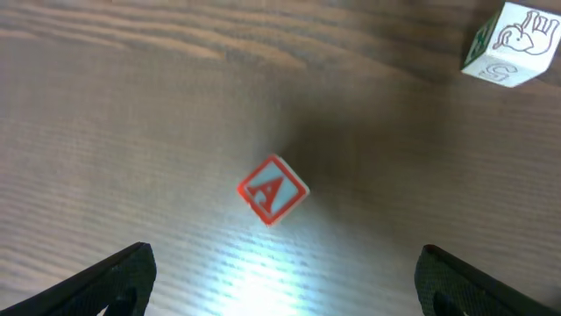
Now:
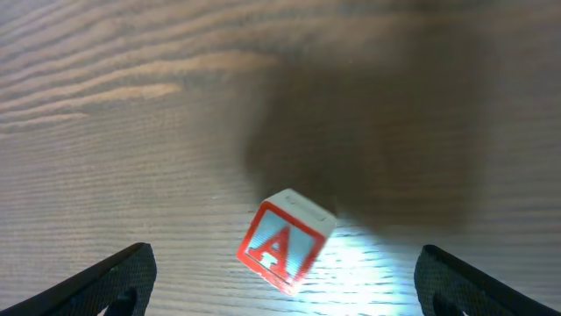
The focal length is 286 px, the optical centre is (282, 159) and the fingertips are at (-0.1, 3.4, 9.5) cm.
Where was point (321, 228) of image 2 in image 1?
[304, 185]
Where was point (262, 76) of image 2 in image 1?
[290, 73]
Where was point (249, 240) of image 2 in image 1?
[250, 180]
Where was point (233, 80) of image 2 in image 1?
[267, 67]
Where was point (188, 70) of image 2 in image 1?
[234, 47]
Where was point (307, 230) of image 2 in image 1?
[295, 183]
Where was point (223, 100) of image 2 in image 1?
[254, 79]
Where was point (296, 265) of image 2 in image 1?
[278, 206]
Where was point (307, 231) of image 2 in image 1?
[295, 183]
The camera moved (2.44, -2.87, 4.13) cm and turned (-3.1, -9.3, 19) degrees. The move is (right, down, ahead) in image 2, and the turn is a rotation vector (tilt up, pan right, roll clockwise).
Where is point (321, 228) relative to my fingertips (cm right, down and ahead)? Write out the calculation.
Same point in image 1: (304, 185)
Lens distortion: small
Without the rotation = (304, 185) rotated by (3.1, 9.3, -19) degrees = (356, 154)
Parallax in y = 154 - 228 = -74 px
Pixels from centre = 154 - 159 = -5 px
Depth = (focal length * move down - pixels from centre * move ahead) / parallax = (286 * (-2.87) - (-5) * 4.13) / (-74) = (-820.82 - (-20.65)) / (-74) = -800.17 / (-74) = 10.8 cm
Right of the camera = (x - centre x) * depth / focal length = (321 - 282) * 10.8 / 286 = 1.5 cm
Down from the camera = (y - centre y) * depth / focal length = (228 - 159) * 10.8 / 286 = 2.6 cm
From the fingertips = (right, down, depth) - fingertips = (1.5, 2.6, 10.8) - (-0.1, 3.4, 9.5) = (1.6, -0.8, 1.3) cm
Is that point where the fingertips would close? maybe
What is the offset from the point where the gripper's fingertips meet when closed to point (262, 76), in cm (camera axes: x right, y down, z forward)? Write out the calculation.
Same point in image 1: (290, 73)
Lens distortion: small
Without the rotation = (290, 73) rotated by (3.1, 9.3, -19) degrees = (305, 50)
Parallax in x = 305 - 262 = 43 px
Pixels from centre = 305 - 282 = 23 px
Depth = (focal length * move right - pixels from centre * move ahead) / parallax = (286 * 2.44 - 23 * 4.13) / 43 = (697.84 - 94.99) / 43 = 602.85 / 43 = 14.0 cm
Right of the camera = (x - centre x) * depth / focal length = (262 - 282) * 14.0 / 286 = -1.0 cm
Down from the camera = (y - centre y) * depth / focal length = (76 - 159) * 14.0 / 286 = -4.1 cm
From the fingertips = (right, down, depth) - fingertips = (-1.0, -4.1, 14.0) - (-0.1, 3.4, 9.5) = (-0.9, -7.5, 4.5) cm
Is that point where the fingertips would close? no
